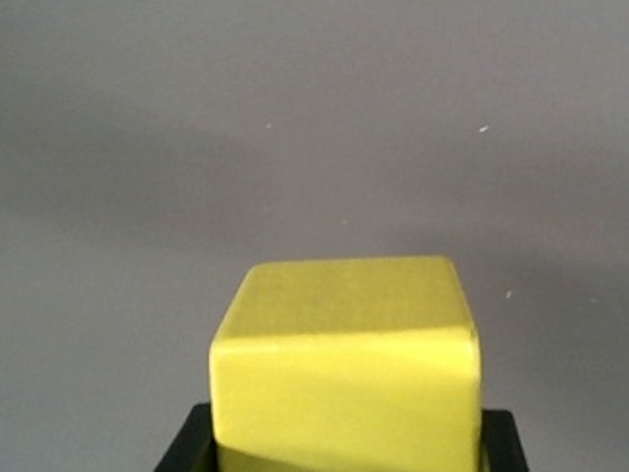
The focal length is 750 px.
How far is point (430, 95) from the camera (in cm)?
30.8
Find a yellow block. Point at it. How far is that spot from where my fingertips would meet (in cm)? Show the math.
Where the fingertips would meet: pixel (358, 449), depth ~ 16.4 cm
Yellow block: pixel (345, 362), depth ~ 14.0 cm
Ahead = object depth - fingertip depth = 14.0 - 16.4 = -2.4 cm
Right of the fingertips ~ -0.1 cm
Down from the fingertips ~ -2.5 cm
Straight-line distance = sqrt(ahead**2 + right**2 + down**2) = sqrt((-2.4)**2 + (-0.1)**2 + (-2.5)**2) = 3.5 cm
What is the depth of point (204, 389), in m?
0.35
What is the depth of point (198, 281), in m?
0.34
